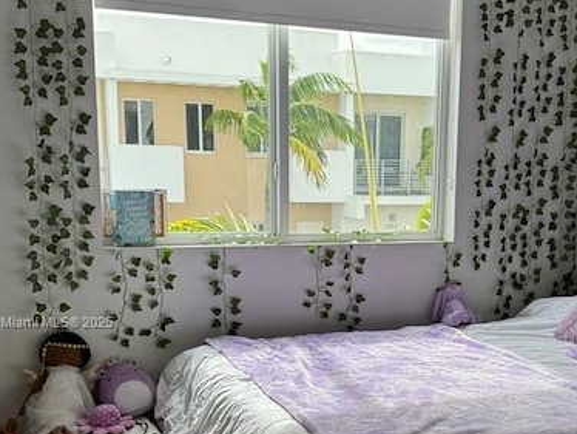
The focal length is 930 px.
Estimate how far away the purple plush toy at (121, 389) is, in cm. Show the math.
Edges: (94, 388), (156, 388)
Actual size: about 22.3 cm
Size in the image = 156 - 94 = 62 px
Distance from the camera = focal length * actual size / size in the image = 930 * 22.3 / 62 = 334.5 cm
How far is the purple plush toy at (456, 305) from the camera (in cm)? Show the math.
Edges: (453, 283), (453, 327)
Actual size: about 19.2 cm
Size in the image = 327 - 283 = 44 px
Distance from the camera = focal length * actual size / size in the image = 930 * 19.2 / 44 = 405.8 cm
